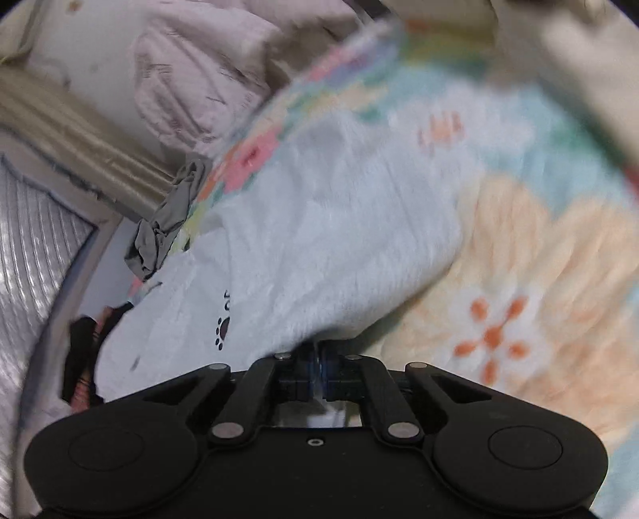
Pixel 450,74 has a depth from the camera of 9 in.
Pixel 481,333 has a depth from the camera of 4 in.
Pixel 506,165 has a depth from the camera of 6 in.
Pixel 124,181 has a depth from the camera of 44 in.
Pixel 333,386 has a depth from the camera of 4 in.
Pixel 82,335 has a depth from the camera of 30 in.
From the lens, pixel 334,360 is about 4 in away.
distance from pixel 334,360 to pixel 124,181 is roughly 56 in
